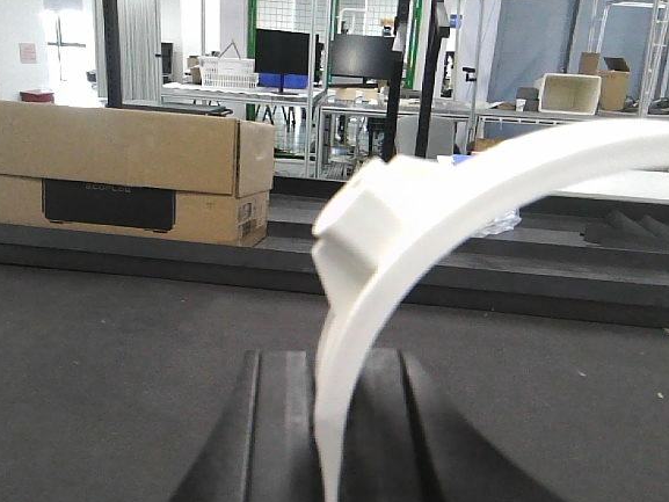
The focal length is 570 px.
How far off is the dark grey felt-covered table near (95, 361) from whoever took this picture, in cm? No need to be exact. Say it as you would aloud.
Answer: seventy-six centimetres
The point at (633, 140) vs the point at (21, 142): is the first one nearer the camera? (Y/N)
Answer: Y
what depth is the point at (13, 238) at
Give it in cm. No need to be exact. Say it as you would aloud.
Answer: one hundred two centimetres
